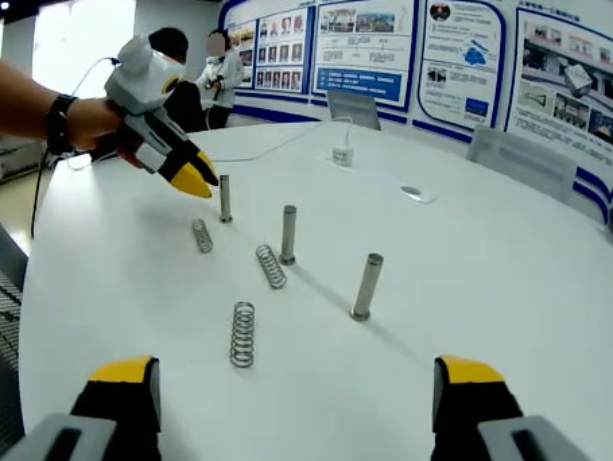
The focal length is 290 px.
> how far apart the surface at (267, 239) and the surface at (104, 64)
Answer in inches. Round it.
180 inches
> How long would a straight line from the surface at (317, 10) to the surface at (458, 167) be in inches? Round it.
107 inches
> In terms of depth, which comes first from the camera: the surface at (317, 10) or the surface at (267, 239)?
the surface at (267, 239)
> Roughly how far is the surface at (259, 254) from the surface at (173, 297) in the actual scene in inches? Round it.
4 inches
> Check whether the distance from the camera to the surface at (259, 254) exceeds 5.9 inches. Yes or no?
yes
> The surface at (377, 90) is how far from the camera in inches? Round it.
89 inches
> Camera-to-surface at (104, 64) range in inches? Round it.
112 inches
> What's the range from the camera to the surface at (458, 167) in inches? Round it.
30 inches
